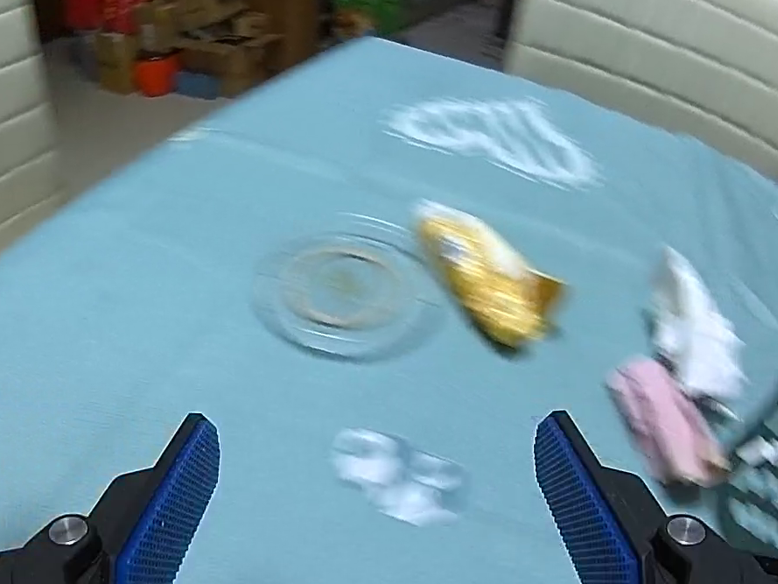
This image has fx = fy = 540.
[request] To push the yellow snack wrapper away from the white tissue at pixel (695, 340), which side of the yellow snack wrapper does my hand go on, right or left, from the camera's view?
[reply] right
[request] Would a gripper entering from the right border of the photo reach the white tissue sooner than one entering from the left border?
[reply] yes
